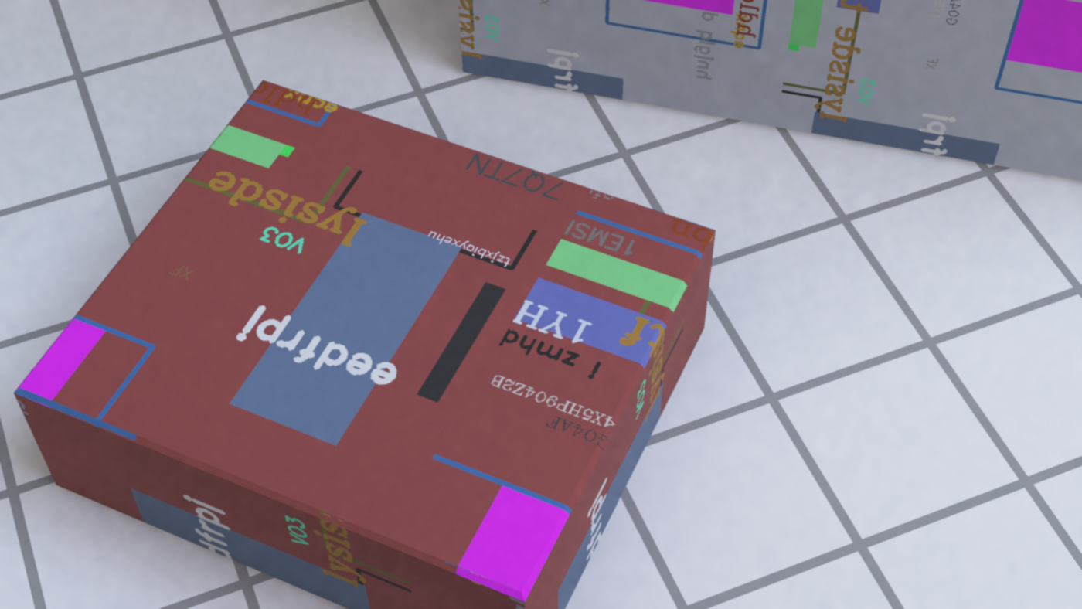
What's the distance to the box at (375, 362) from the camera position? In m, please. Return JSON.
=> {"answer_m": 0.243}
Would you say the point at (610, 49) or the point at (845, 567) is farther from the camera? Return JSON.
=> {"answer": "point at (610, 49)"}
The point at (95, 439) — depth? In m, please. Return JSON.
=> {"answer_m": 0.241}
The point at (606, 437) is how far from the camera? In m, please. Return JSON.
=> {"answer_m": 0.235}
